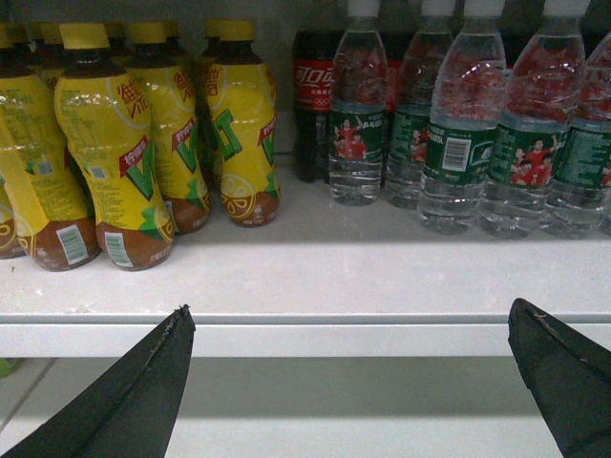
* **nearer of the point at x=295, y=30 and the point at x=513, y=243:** The point at x=513, y=243.
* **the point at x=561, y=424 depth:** 8.4 centimeters.
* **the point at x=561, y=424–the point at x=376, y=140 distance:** 38.9 centimeters.
